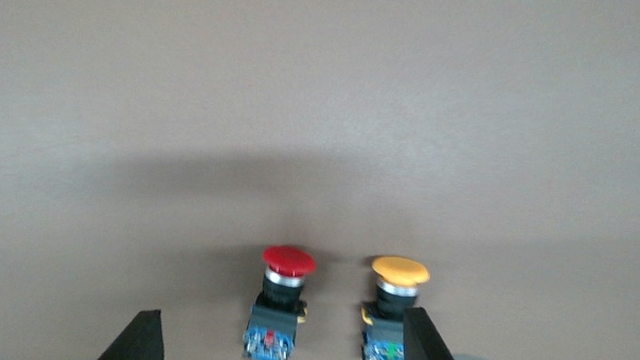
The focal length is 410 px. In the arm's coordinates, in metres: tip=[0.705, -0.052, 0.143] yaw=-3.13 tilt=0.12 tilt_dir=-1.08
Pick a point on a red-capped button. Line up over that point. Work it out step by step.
Red-capped button: pixel (287, 261)
Where the gripper would land: (304, 244)
Gap right in the picture ~ -0.010 m
Gap up in the picture ~ -0.006 m
Picture right, in the arm's axes = (cos(yaw), sin(yaw)) = (cos(-3.13), sin(-3.13)) = (-1.000, -0.012)
Picture up, in the arm's axes = (-sin(yaw), cos(yaw)) = (0.012, -1.000)
Move = gap right * picture right + gap up * picture up = -0.010 * (-1.000, -0.012) + (-0.006) * (0.012, -1.000) = (0.010, 0.006) m
Target = tip + move = (0.705, -0.052) + (0.010, 0.006) = (0.715, -0.046) m
Distance to move = sqrt(0.010**2 + 0.006**2) = 0.012 m
Lined up to begin with (within 0.02 m)? 0.012 < 0.02, so yes
